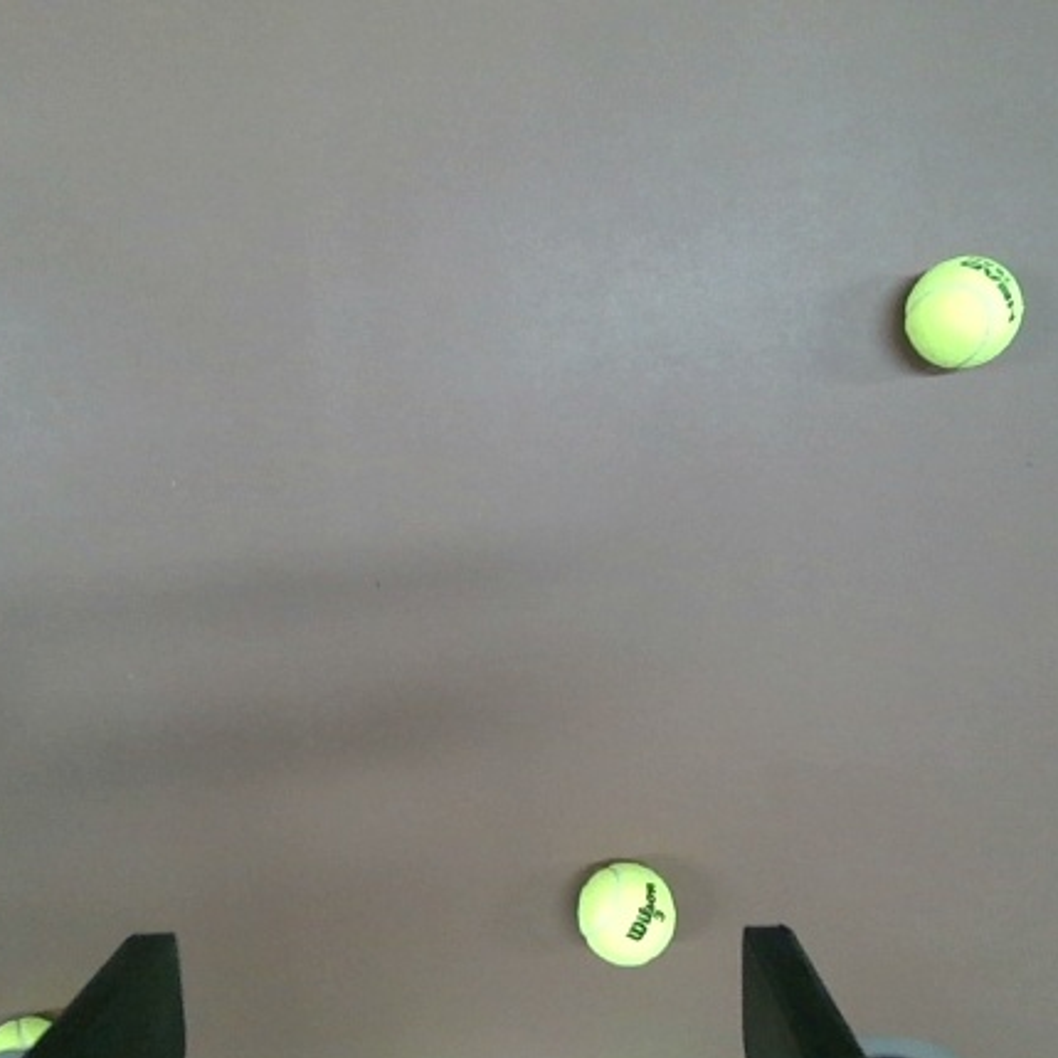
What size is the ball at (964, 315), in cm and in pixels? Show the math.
Physical span ≈ 6.3 cm
Opposite edges: (964, 257), (964, 366)
Span in pixels = 366 - 257 = 109 px
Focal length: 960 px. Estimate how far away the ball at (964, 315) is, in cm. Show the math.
Depth = focal length * physical span / span in pixels = 960 * 6.3 / 109 = 55.5 cm
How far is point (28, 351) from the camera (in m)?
0.632
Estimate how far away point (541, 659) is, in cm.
66.8
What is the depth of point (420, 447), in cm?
64.0
